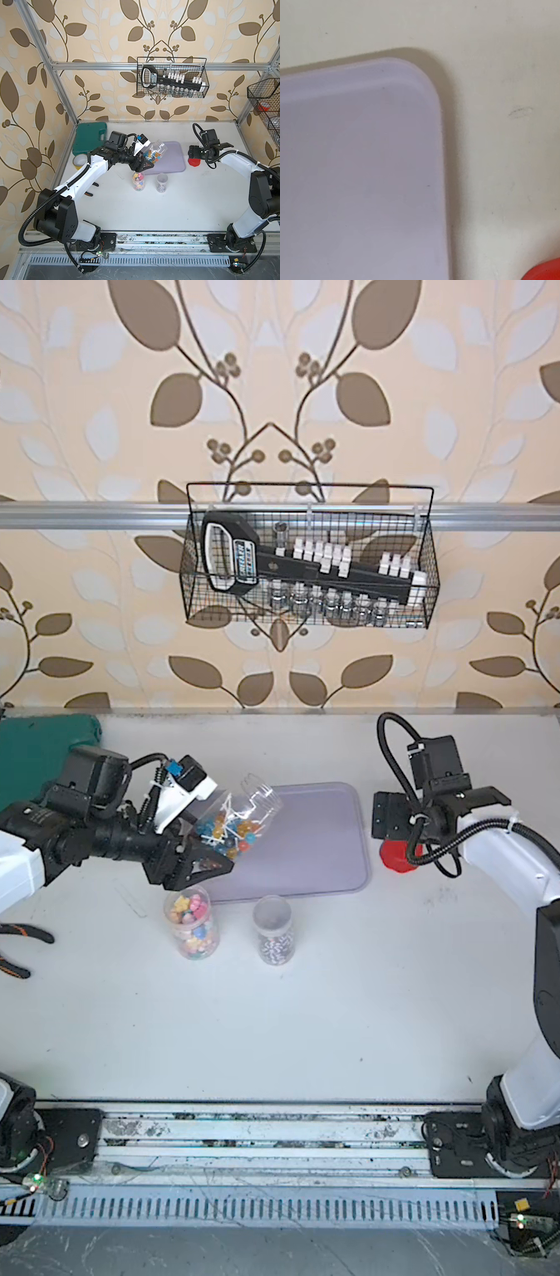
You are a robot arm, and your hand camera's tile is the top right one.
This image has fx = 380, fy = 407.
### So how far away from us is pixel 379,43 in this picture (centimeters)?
Depth: 26.1 centimeters.

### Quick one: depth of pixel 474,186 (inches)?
Depth: 8.3 inches.

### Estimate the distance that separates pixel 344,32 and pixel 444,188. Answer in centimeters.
Close to 12.1 centimeters.

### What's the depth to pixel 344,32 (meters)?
Maybe 0.274 meters.

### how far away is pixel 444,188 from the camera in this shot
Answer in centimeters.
Depth: 21.3 centimeters.

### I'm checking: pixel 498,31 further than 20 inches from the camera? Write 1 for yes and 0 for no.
0

